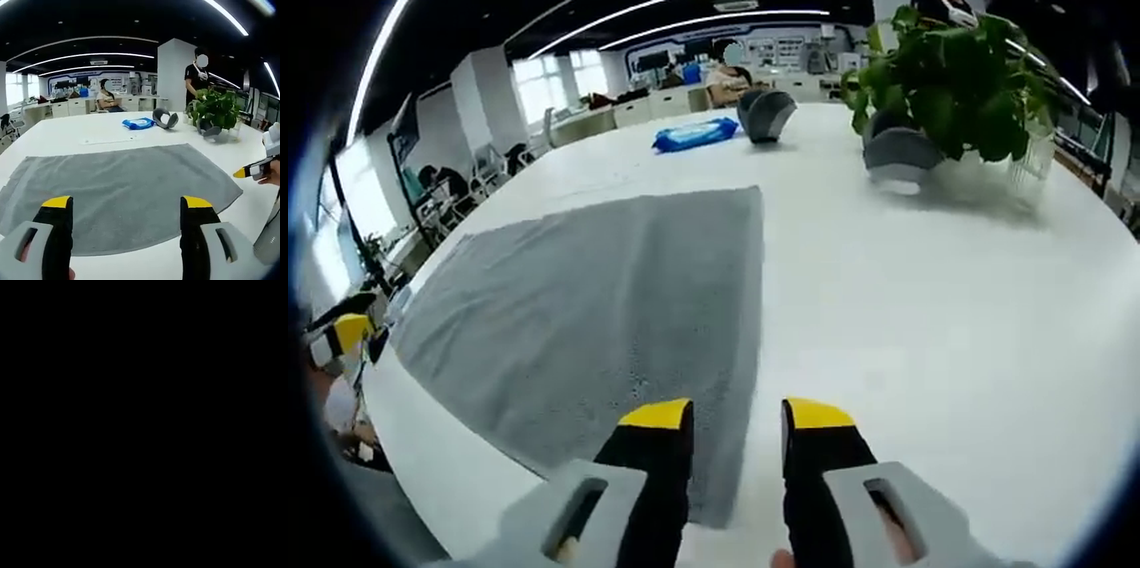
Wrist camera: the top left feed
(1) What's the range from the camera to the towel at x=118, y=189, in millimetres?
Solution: ~276 mm
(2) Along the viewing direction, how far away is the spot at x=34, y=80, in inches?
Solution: ~150.6 in
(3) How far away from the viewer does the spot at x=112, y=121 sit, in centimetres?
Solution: ~81.6 cm
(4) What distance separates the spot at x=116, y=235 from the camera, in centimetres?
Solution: ~16.6 cm
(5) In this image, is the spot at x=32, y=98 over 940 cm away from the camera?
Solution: no
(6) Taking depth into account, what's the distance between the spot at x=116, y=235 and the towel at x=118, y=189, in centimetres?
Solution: ~12.1 cm
